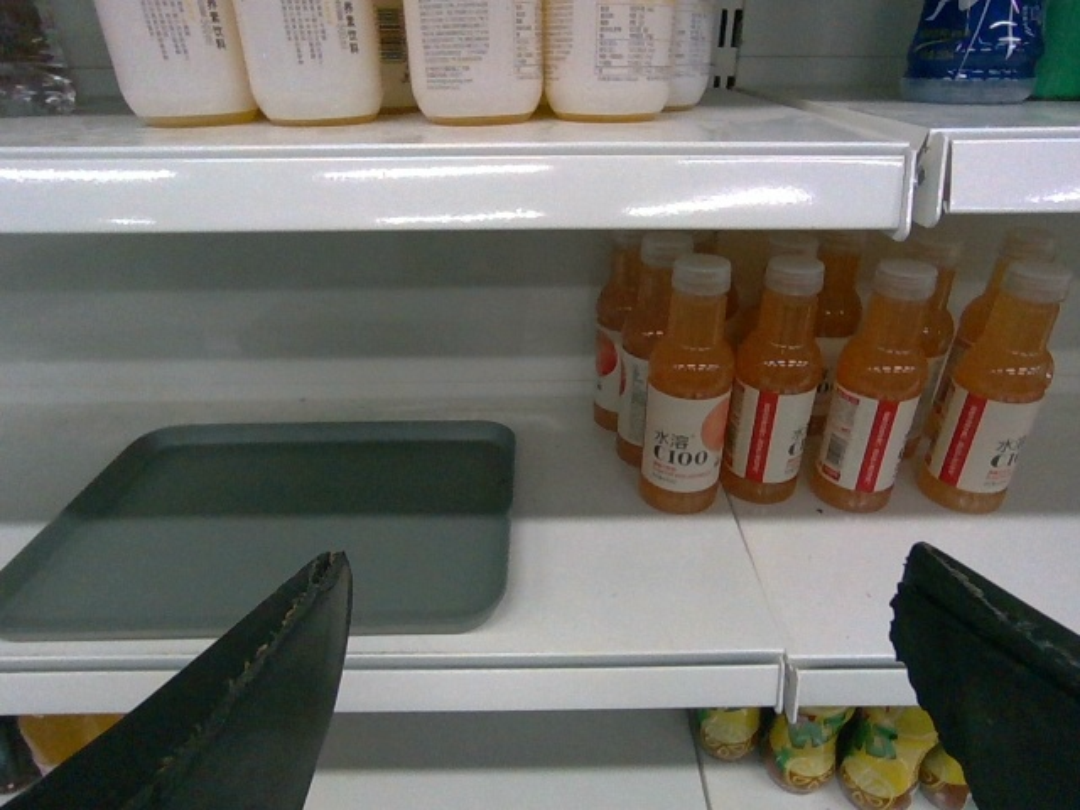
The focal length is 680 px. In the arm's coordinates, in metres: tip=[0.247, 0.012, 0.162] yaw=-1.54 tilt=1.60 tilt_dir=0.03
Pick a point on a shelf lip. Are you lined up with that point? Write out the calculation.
Shelf lip: at (556, 685)
Where the gripper would land if lowered vertically: below the image
Error right in the image ~ -0.008 m
Error up in the image ~ 0.202 m
Image right, in the arm's axes = (cos(yaw), sin(yaw)) = (cos(-1.54), sin(-1.54)) = (0.031, -1.000)
Image up, in the arm's axes = (-sin(yaw), cos(yaw)) = (1.000, 0.031)
Move = error right * image right + error up * image up = -0.008 * (0.031, -1.000) + 0.202 * (1.000, 0.031) = (0.202, 0.014) m
New position = tip + move = (0.247, 0.012) + (0.202, 0.014) = (0.449, 0.026) m
Length of the move = sqrt(0.202**2 + 0.014**2) = 0.202 m
Lined up (within 0.02 m)? 0.202 >= 0.02, so no
